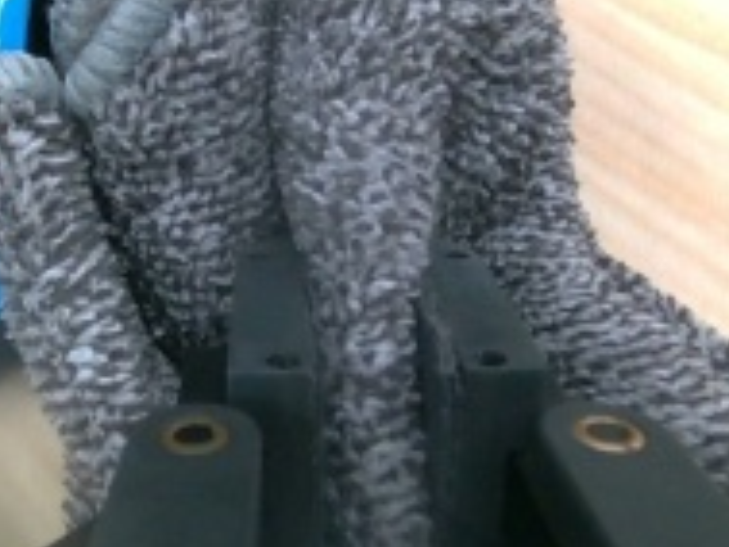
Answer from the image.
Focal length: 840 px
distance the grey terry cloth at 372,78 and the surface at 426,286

0.8in.

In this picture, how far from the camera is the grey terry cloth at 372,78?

3.1in.

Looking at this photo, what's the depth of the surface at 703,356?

3.6in.

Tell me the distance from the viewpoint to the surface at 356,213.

3.1in.

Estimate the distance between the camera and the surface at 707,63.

6.1in.

